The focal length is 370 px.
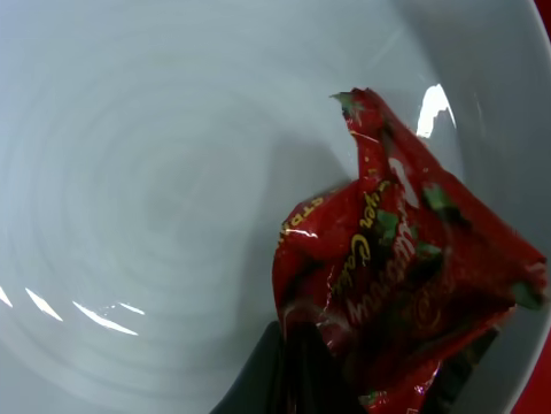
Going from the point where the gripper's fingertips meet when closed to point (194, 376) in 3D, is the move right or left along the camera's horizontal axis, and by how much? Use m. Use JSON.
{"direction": "left", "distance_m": 0.026}

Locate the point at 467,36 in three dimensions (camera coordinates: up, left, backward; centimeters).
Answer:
(4.1, -4.6, -8.7)

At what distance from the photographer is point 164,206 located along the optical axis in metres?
0.10

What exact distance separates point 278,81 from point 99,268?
6.6cm

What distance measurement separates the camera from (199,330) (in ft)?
0.32

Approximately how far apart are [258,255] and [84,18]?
0.07m

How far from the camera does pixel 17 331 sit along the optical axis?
0.309ft

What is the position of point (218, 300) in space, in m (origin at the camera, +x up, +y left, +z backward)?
(-0.025, 0.015, -0.099)

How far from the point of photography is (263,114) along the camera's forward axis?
0.10 metres

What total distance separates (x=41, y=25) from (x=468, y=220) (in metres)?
0.11

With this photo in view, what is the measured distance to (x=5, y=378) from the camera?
0.09 m

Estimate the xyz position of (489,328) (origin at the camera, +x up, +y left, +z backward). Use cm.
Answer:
(-3.0, -5.3, -8.8)

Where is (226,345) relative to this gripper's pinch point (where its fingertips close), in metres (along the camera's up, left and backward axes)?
(-0.003, 0.017, -0.004)

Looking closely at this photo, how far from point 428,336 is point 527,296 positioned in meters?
0.03

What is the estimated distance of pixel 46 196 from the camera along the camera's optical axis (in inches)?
3.69

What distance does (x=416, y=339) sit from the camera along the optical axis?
9.1 cm

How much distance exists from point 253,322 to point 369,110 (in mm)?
64

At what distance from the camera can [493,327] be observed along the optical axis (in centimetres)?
8.8

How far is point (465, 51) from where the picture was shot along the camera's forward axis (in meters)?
0.09

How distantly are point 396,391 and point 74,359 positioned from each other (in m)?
0.08

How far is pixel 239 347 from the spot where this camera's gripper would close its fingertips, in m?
0.01
